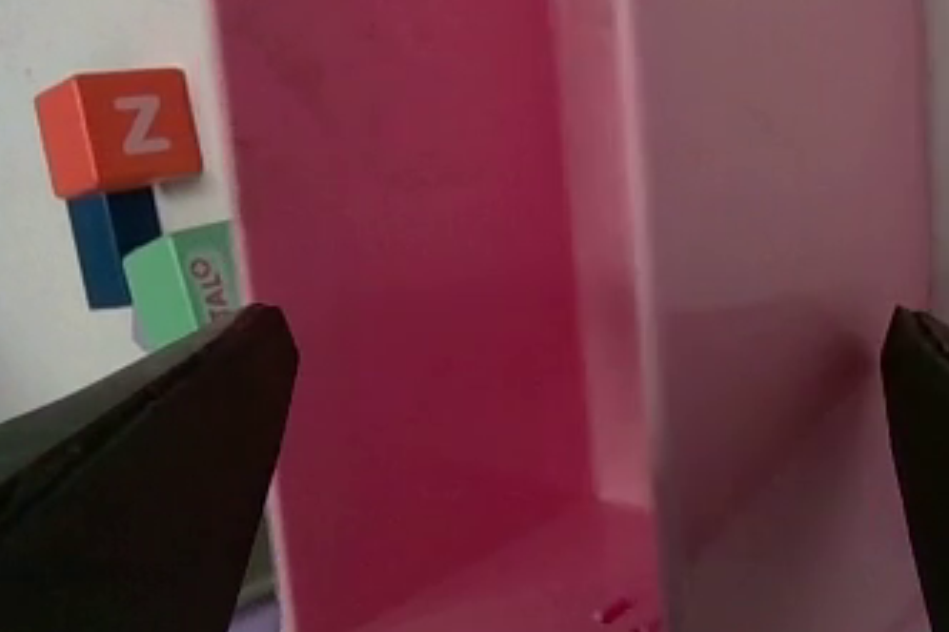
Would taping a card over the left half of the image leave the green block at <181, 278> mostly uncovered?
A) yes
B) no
B)

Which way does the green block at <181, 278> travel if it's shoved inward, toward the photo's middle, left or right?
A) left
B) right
B)

